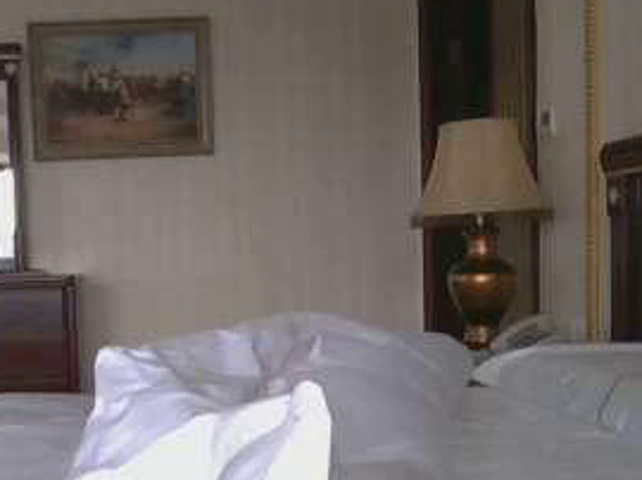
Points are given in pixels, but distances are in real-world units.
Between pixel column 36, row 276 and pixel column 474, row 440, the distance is 8 feet.
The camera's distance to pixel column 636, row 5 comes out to 9 feet.
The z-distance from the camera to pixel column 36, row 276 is 12 feet.
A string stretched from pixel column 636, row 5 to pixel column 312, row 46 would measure 6 feet.
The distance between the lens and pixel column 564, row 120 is 10 feet.
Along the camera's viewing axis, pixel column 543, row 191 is 10 feet out.
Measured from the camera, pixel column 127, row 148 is 14 feet away.
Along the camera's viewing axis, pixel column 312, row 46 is 14 feet out.
